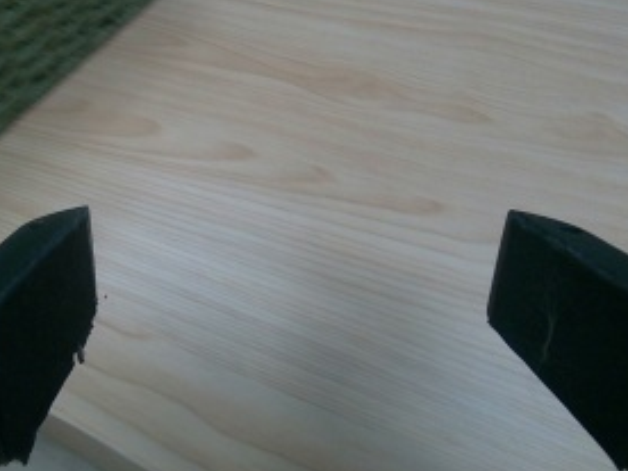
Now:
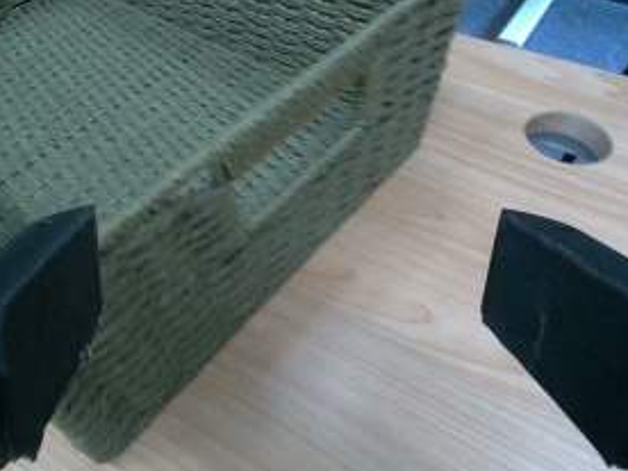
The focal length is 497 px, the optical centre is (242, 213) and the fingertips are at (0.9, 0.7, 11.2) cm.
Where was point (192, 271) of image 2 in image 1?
out of view
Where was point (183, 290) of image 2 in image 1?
out of view
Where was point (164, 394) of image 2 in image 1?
out of view
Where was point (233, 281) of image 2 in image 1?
out of view
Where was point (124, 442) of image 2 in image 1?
out of view
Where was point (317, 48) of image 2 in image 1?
out of view
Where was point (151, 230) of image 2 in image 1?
out of view
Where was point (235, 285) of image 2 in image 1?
out of view
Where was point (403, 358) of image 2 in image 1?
[121, 165]
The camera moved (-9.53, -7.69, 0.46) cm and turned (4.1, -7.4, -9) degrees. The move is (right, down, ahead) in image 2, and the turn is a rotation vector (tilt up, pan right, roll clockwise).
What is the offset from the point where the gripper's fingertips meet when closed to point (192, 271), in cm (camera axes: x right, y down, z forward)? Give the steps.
Match in image 1: out of view, so can't triangulate
Depth by eye ≈ 17.7 cm
Right of the camera = (x − centre x) × depth / focal length = (192 − 242) × 17.7 / 497 = -1.8 cm
Down from the camera = (y − centre y) × depth / focal length = (271 − 213) × 17.7 / 497 = 2.1 cm
From the fingertips = (right, down, depth) − fingertips = (-1.8, 2.1, 17.7) − (0.9, 0.7, 11.2) = (-2.7, 1.4, 6.5) cm
Between the fingers? no
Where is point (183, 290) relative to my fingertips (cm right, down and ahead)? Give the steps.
Match in image 1: out of view, so can't triangulate
Depth by eye ≈ 17.9 cm
Right of the camera = (x − centre x) × depth / focal length = (183 − 242) × 17.9 / 497 = -2.1 cm
Down from the camera = (y − centre y) × depth / focal length = (290 − 213) × 17.9 / 497 = 2.8 cm
From the fingertips = (right, down, depth) − fingertips = (-2.1, 2.8, 17.9) − (0.9, 0.7, 11.2) = (-3.0, 2.1, 6.7) cm
Between the fingers? no
